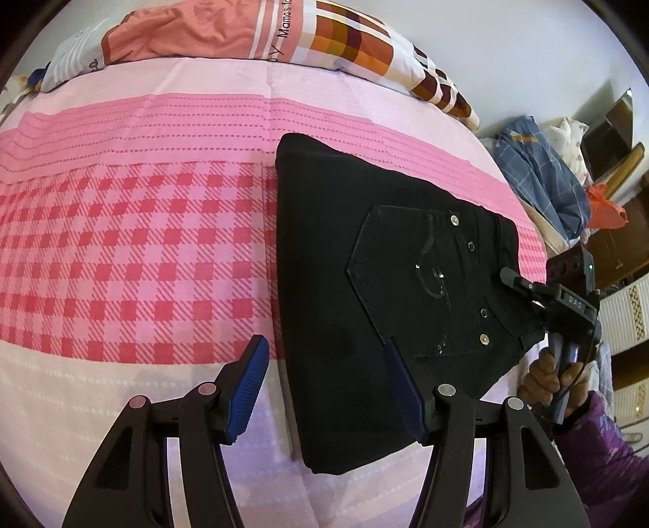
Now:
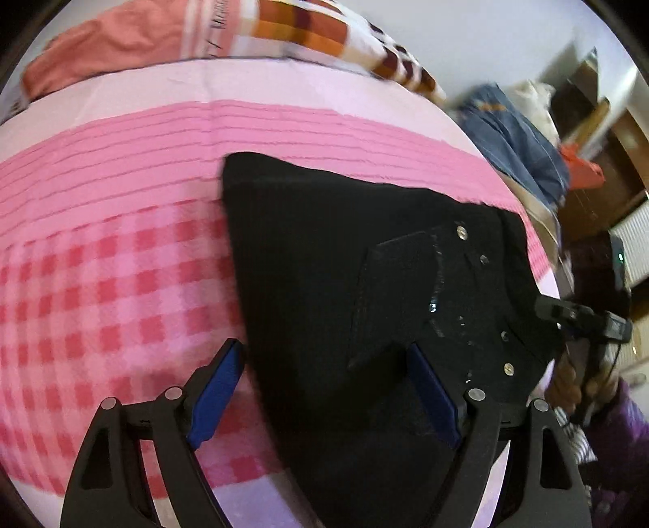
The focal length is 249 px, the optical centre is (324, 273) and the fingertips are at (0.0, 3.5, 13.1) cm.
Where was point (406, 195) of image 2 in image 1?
[410, 181]
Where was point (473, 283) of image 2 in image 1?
[458, 261]
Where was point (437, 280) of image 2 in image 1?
[425, 244]
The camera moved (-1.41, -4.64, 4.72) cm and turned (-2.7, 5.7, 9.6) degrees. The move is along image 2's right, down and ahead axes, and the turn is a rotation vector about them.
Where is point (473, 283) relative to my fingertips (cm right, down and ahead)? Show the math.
In image 1: (458, 261)
Lens distortion: too large to triangulate
Estimated depth ≈ 15.9 cm
Right of the camera ≈ 10.8 cm
Down from the camera ≈ 0.7 cm
From the fingertips = (right, down, depth) - fingertips = (10.8, 0.7, 15.9) - (0.0, 3.5, 13.1) = (10.8, -2.8, 2.8) cm
Between the fingers? no
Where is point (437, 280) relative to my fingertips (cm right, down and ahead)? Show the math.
In image 1: (425, 244)
Lens distortion: small
Without the rotation = (425, 244) rotated by (2.7, -5.7, -9.6) degrees = (391, 219)
Disparity in y = 219 - 280 = -61 px
Pixels from centre = 219 - 273 = -54 px
Depth = (focal length · move down - pixels from centre · move ahead) / disparity = (249 · (-4.64) - (-54) · 4.72) / (-61) = (-1155.36 - (-254.88)) / (-61) = -900.48 / (-61) = 14.8 cm
Right of the camera ≈ 7.2 cm
Down from the camera ≈ 0.4 cm
From the fingertips = (right, down, depth) - fingertips = (7.2, 0.4, 14.8) - (0.0, 3.5, 13.1) = (7.2, -3.1, 1.7) cm
Between the fingers? no
